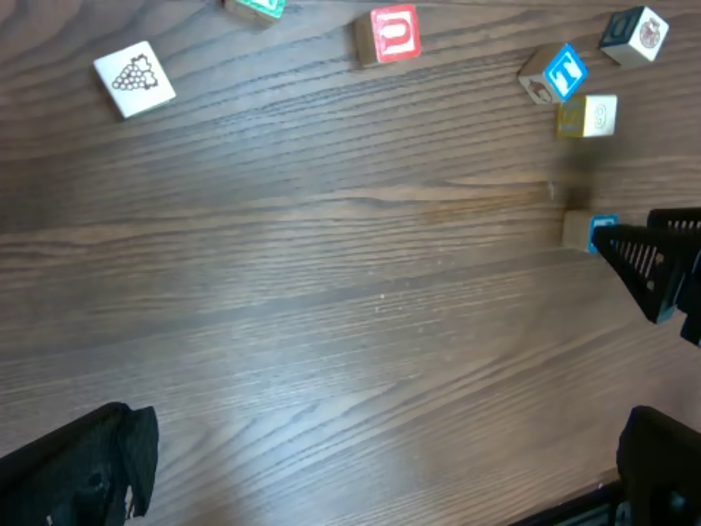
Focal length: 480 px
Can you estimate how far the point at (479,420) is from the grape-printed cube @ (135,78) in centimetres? 39
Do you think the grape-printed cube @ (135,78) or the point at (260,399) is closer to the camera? grape-printed cube @ (135,78)
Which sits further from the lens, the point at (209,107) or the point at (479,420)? point at (479,420)
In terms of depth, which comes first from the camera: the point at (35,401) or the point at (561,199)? point at (35,401)
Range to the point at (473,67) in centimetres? 34
